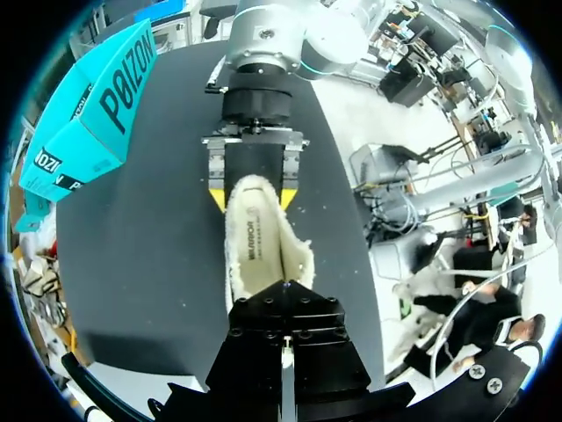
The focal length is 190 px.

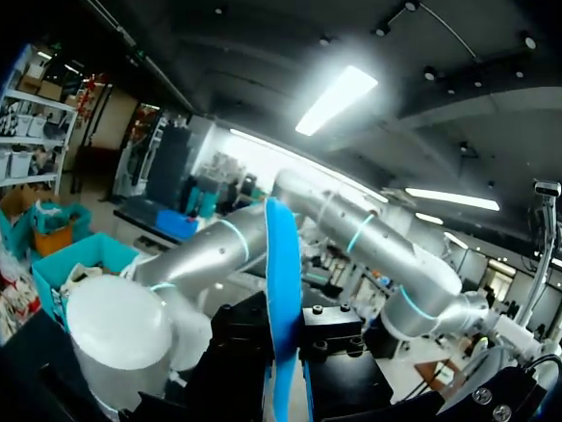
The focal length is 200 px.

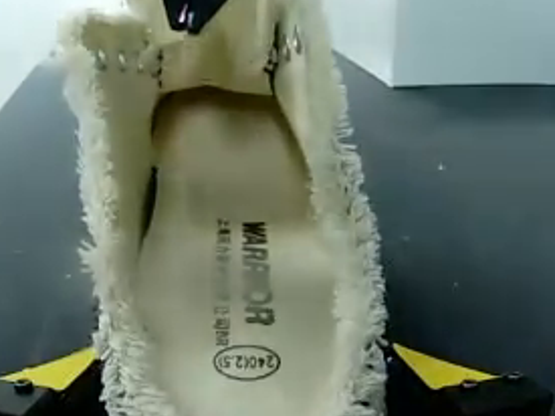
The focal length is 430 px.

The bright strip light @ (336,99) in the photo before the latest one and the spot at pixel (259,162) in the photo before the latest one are 328.7 cm apart.
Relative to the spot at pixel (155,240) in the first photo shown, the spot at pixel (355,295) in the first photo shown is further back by 6.7 cm.
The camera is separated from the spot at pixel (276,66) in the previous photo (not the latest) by 254.1 cm.
